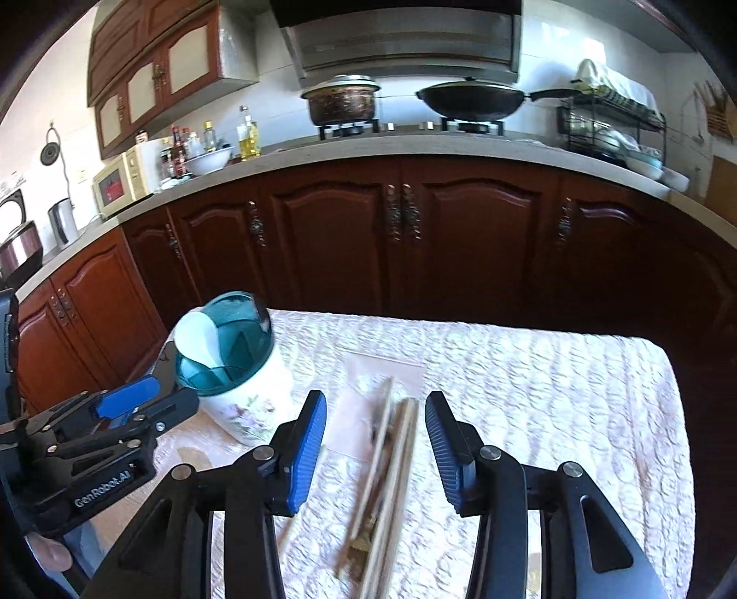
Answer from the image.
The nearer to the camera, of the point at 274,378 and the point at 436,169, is the point at 274,378.
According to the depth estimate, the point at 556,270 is 0.644 m from the camera.
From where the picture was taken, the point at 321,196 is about 0.668 m away.
